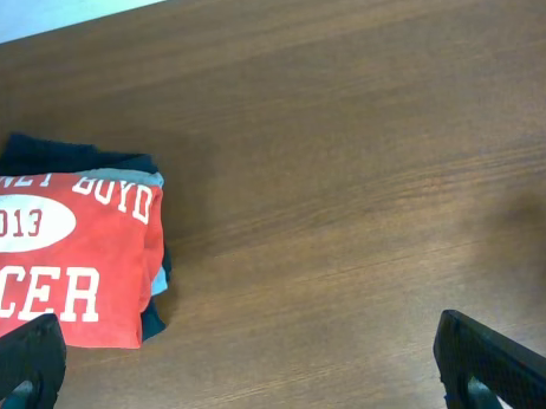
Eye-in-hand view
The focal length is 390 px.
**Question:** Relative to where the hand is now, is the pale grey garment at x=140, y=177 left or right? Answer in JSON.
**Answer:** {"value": "left"}

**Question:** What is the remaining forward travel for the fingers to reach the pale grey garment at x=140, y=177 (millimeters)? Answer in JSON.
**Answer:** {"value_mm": 345}

